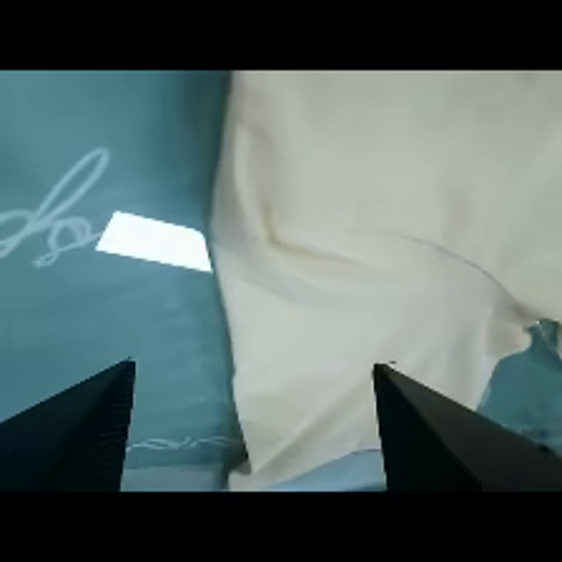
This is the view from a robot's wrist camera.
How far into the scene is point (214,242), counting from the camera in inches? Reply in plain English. Approximately 8.5 in.
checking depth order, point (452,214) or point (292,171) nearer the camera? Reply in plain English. The closer one is point (292,171).
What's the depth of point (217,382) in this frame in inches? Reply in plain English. Around 10.8 in.
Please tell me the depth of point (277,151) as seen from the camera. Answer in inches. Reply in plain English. Maybe 8.0 in.
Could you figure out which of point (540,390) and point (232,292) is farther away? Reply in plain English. Point (540,390) is further.
